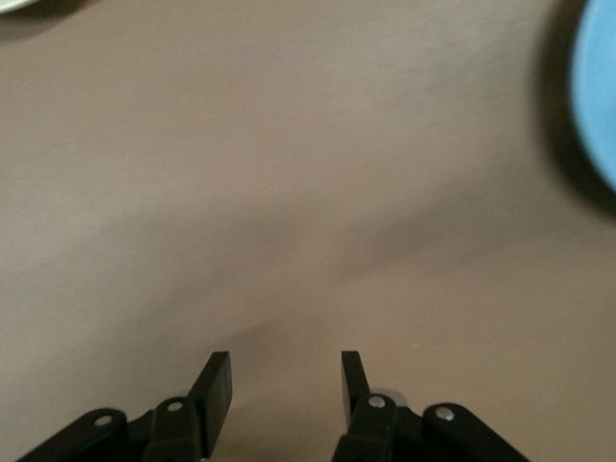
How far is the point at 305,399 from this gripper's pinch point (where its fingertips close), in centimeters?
13.3

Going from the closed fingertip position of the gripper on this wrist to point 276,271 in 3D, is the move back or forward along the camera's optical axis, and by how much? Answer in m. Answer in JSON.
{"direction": "forward", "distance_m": 0.093}

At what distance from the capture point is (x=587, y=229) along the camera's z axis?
0.252 meters

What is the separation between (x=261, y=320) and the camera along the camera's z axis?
0.868ft

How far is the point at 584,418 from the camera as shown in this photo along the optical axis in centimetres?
28.5

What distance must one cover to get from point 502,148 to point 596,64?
0.226 ft

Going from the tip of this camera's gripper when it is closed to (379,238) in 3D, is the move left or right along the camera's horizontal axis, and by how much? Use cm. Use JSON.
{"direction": "right", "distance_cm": 5.8}

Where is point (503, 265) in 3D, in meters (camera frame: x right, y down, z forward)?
(0.134, 0.023, 0.257)

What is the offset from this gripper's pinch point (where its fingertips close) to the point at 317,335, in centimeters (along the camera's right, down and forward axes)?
(1.6, 1.4, 10.4)

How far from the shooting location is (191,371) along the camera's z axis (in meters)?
0.273

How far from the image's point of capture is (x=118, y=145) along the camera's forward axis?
236 mm

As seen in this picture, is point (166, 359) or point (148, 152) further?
point (166, 359)

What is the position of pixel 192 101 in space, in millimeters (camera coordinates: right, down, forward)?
(-74, -82, 231)

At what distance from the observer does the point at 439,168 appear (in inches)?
9.52

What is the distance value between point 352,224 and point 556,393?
0.676 ft

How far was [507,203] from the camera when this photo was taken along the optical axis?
247mm

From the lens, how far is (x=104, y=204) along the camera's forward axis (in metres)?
0.244

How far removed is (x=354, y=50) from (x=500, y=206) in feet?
0.454

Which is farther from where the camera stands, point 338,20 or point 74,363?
point 74,363

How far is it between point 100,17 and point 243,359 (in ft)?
0.783

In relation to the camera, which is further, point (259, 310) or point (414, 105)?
point (259, 310)

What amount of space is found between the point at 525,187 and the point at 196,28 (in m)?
0.231

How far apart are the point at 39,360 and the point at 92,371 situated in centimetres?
3.8

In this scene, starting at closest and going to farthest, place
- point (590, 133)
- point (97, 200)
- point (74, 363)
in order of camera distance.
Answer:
point (590, 133) → point (97, 200) → point (74, 363)

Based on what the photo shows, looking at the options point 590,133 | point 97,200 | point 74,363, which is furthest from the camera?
point 74,363

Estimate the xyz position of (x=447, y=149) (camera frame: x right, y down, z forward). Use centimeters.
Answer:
(8.8, -5.3, 23.9)

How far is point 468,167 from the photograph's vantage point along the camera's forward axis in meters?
0.242
